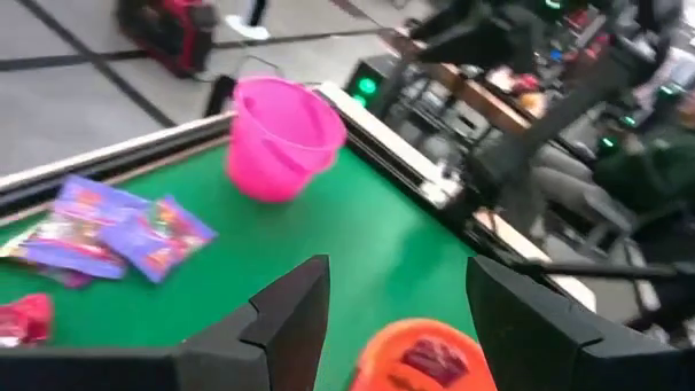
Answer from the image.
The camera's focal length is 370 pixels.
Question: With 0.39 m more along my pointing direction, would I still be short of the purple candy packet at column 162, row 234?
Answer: nope

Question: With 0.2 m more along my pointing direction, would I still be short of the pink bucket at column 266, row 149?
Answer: yep

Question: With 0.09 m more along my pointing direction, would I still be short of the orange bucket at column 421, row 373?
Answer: yep

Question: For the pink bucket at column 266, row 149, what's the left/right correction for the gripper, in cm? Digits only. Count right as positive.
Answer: -13.2

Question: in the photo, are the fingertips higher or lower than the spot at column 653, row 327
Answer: higher

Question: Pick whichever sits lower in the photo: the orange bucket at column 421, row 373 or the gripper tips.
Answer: the orange bucket at column 421, row 373

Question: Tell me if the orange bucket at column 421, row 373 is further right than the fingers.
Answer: yep

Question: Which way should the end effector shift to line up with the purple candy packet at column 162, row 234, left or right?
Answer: left

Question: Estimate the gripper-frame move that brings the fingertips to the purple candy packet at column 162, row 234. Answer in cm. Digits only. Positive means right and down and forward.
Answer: [-23.1, 10.4, 26.3]

